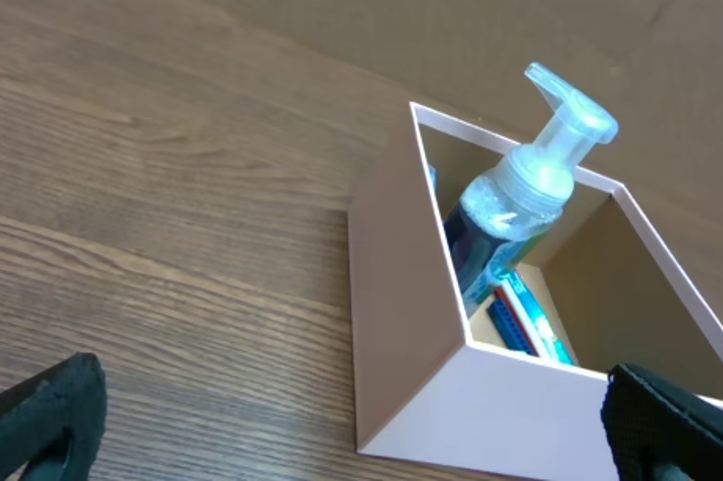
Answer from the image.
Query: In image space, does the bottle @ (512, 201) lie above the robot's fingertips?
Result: Yes.
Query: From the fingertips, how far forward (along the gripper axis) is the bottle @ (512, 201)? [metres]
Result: Estimated 0.178 metres.
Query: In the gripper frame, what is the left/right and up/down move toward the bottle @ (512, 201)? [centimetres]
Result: It's 8.3 centimetres right and 5.0 centimetres down in the gripper's frame.
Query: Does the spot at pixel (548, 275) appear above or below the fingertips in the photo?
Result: In the photo, the spot at pixel (548, 275) is above the fingertips.
